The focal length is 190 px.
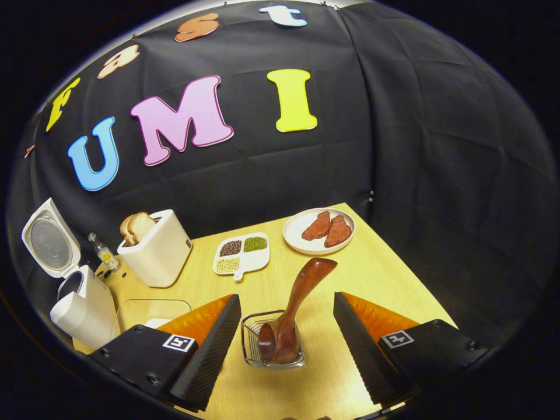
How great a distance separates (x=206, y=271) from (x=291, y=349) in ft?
1.166

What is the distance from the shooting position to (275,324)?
18.7 centimetres

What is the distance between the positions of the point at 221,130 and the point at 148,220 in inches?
15.62

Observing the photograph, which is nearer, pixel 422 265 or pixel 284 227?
pixel 284 227

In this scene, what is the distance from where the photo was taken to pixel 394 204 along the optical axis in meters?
0.731

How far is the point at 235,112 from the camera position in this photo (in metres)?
0.543

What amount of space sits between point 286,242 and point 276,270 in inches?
4.28

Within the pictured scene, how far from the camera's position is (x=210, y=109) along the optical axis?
517 millimetres

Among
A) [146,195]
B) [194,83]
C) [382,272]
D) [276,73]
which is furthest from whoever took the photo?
[146,195]

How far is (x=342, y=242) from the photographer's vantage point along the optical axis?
0.432 metres

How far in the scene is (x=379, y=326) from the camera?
7.6 cm

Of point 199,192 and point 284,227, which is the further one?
point 199,192

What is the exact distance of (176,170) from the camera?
57.7 centimetres

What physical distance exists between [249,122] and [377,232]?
0.816 metres

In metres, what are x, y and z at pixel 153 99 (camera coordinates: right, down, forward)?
(-0.452, -0.447, 0.428)

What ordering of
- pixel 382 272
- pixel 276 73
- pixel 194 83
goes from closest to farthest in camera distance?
pixel 382 272
pixel 194 83
pixel 276 73

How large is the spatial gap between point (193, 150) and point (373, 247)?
639mm

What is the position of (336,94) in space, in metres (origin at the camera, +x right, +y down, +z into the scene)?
(0.218, -0.520, 0.585)

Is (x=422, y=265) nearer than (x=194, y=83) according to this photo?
No

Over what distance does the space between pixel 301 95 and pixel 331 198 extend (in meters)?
0.492

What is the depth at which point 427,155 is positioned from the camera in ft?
1.684

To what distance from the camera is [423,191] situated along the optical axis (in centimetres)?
57.5

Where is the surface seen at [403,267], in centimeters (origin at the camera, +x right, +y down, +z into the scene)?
(26.5, 13.8, 32.0)
